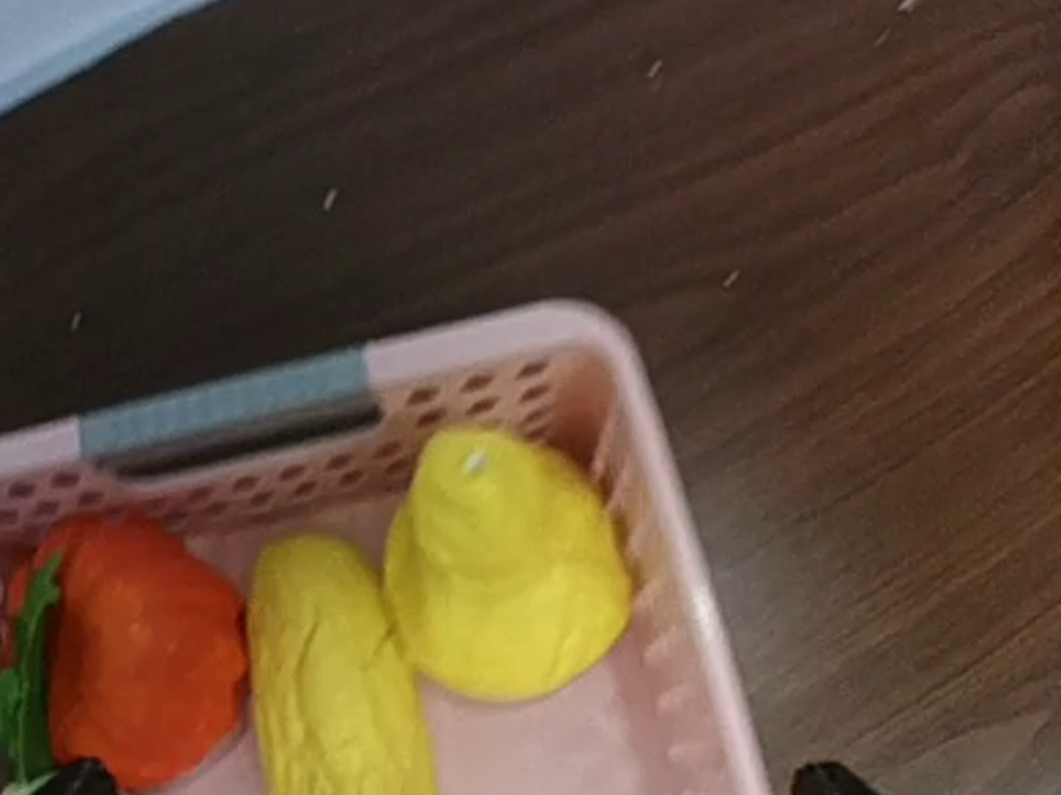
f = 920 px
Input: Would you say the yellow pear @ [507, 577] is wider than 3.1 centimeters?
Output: yep
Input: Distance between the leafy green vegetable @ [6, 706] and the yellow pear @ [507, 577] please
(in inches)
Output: 5.5 inches
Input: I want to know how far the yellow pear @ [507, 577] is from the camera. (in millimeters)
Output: 219 millimeters
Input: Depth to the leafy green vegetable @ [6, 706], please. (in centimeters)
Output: 21.8 centimeters
